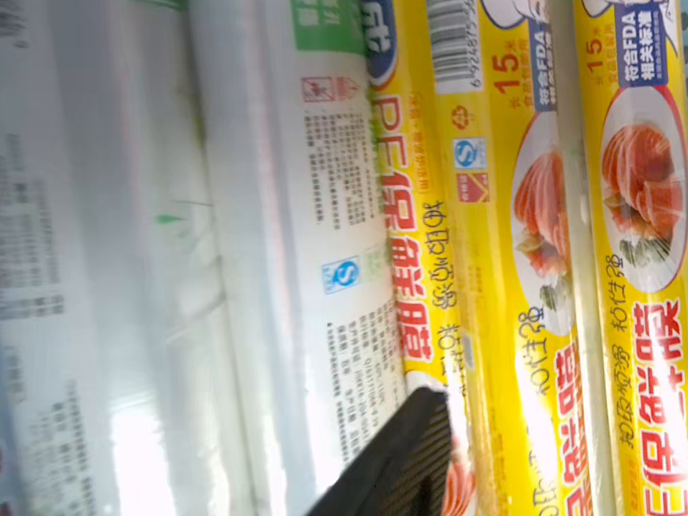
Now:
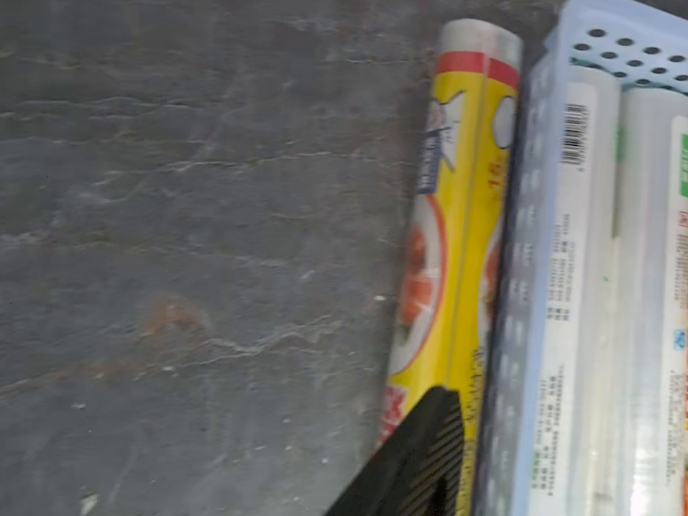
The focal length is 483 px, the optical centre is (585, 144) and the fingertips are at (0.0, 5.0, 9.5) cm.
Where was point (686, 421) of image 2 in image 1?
[404, 362]
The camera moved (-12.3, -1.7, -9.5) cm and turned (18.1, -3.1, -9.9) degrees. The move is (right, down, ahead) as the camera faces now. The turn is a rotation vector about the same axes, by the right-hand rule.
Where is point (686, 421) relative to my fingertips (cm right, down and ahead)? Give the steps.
Match in image 1: (404, 362)
Lens distortion: small
With the camera's turn undone = (404, 362) rotated by (-18.1, 3.1, 9.9) degrees = (342, 532)
Disparity in x = 342 − 686 = -344 px
Pixels from centre = 342 − 585 = -243 px
Depth = (focal length × move right − pixels from centre × move ahead) / disparity = (483 × (-12.3) − (-243) × (-9.5)) / (-344) = (-5940.9 − 2308.5) / (-344) = -8249.4 / (-344) = 24.0 cm
Right of the camera ≈ 5.0 cm
Down from the camera ≈ 12.9 cm
Offset = (right, down, depth) − fingertips = (5.0, 12.9, 24.0) − (0.0, 5.0, 9.5) = (5.0, 7.9, 14.5) cm
If I closed now, would that point be between the fingertips? no
